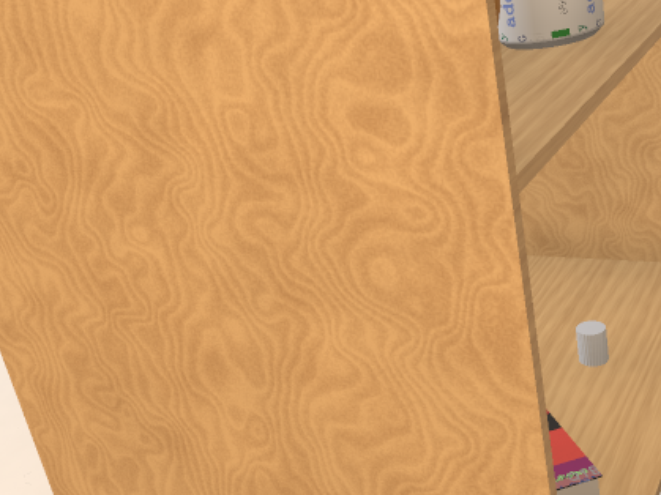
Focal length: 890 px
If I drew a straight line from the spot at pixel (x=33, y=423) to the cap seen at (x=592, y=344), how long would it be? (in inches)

13 in

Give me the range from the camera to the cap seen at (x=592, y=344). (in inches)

22 in

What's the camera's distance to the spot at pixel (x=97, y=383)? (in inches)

17 in

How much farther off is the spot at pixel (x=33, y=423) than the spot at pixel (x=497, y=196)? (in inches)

8 in

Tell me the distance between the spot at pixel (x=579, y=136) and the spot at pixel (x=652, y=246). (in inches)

4 in

